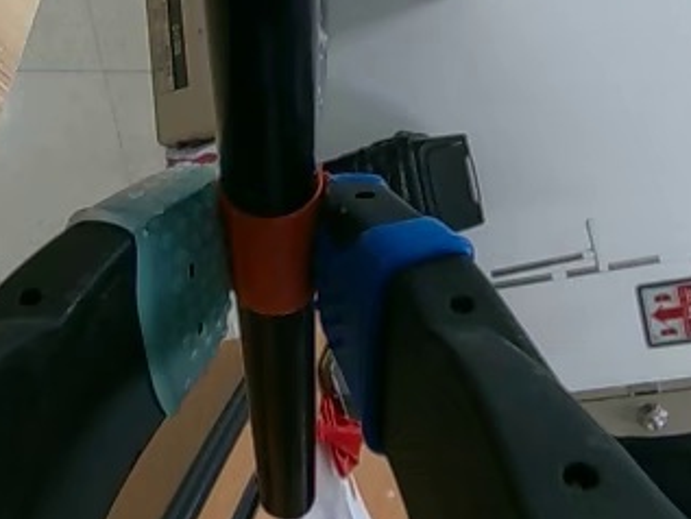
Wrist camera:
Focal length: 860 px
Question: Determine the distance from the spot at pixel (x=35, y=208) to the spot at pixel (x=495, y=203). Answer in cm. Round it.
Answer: 121 cm

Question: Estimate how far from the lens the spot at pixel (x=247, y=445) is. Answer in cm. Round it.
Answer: 56 cm

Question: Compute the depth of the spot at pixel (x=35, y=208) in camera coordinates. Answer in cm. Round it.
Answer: 147 cm

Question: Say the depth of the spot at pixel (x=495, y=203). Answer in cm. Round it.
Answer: 224 cm

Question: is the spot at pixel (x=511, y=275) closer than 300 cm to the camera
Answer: Yes

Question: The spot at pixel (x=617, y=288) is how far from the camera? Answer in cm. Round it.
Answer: 219 cm

